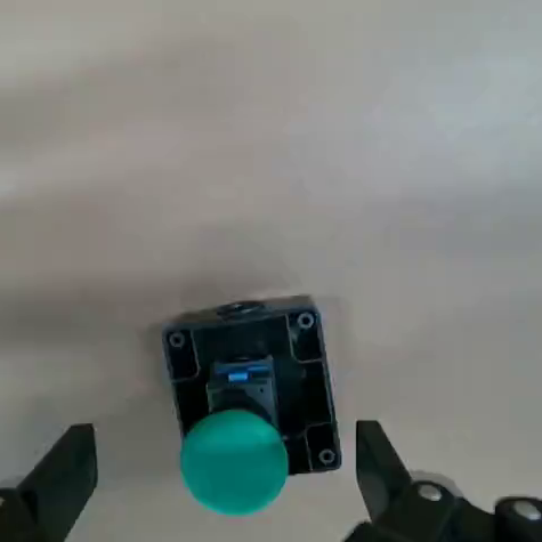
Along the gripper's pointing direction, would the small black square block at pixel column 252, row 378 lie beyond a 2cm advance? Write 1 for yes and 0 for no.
1
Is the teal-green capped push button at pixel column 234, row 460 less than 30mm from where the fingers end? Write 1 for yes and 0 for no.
1
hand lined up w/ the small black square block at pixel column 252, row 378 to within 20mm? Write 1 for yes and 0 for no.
1
